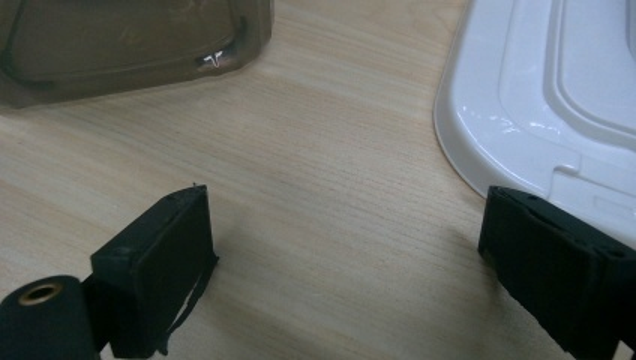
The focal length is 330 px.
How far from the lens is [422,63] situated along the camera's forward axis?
141 mm

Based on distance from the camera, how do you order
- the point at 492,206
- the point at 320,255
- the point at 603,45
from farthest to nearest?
the point at 603,45 → the point at 320,255 → the point at 492,206

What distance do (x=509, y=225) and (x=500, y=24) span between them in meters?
0.101

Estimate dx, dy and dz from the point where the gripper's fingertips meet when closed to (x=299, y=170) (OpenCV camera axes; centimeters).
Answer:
(-1.5, -1.0, 0.4)

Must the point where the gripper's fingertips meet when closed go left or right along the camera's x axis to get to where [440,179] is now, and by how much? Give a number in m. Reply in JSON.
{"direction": "right", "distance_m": 0.034}

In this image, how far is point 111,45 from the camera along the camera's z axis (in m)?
0.142

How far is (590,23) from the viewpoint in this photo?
0.135 metres

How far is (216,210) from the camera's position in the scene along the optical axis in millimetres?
110

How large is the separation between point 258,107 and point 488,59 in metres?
0.092

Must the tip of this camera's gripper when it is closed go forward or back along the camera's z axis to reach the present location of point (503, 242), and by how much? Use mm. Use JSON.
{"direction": "back", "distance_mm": 34}

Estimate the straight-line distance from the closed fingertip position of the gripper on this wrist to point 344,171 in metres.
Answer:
0.010

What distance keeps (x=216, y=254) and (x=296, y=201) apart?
0.100 feet

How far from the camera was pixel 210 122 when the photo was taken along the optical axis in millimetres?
127

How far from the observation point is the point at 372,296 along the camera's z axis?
9.6cm

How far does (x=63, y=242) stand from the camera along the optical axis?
0.343 feet

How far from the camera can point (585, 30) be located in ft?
0.437

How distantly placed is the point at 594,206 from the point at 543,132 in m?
0.029

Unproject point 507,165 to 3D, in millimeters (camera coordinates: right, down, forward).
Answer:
(60, -4, 103)

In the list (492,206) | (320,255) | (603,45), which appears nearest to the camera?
(492,206)

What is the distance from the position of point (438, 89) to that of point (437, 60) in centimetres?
1.7

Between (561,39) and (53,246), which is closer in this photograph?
(53,246)

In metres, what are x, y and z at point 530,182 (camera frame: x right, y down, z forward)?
(0.066, 0.001, 0.100)

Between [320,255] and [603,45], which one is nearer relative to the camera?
[320,255]

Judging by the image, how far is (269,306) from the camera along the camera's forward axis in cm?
9.5

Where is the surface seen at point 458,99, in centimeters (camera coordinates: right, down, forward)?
(5.0, -2.9, 11.6)

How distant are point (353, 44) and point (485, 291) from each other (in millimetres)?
112
